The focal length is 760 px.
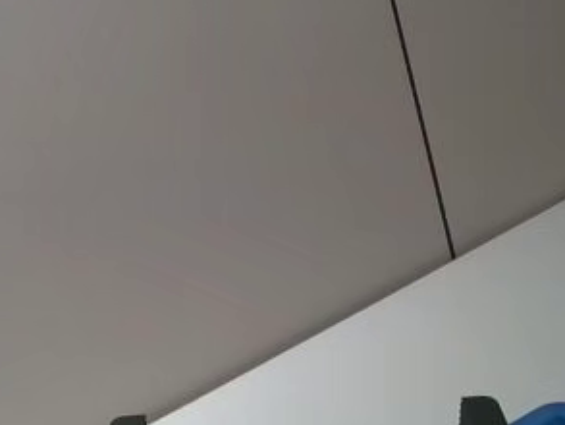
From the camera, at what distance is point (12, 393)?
511 millimetres

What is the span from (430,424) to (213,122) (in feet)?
0.819

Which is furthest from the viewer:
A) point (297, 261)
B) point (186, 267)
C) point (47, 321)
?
point (297, 261)

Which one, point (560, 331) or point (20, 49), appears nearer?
point (20, 49)

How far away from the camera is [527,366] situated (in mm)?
503

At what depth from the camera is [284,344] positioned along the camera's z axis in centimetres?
60.9

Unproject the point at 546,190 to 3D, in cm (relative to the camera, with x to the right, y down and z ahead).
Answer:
(24.4, -2.1, 70.9)

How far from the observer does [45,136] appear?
49.2cm

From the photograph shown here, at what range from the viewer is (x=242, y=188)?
565 mm

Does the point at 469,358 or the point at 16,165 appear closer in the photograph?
the point at 16,165

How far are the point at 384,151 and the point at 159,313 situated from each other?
22.2cm

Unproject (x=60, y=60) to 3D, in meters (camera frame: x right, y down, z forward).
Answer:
(-0.145, -0.099, 0.487)

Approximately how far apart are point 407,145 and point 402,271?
10.7 centimetres

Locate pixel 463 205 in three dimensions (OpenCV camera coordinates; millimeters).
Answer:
(158, -6, 669)

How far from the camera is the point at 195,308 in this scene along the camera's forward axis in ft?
1.855

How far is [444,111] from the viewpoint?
63.9 cm

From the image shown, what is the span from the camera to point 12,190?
48.8cm

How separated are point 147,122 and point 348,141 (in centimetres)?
16.5

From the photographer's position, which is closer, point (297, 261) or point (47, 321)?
point (47, 321)

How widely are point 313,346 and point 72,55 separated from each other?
0.927 feet

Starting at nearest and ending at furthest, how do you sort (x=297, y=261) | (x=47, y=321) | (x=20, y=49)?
(x=20, y=49)
(x=47, y=321)
(x=297, y=261)

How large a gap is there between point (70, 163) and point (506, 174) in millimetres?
386

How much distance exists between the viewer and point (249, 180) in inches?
22.31
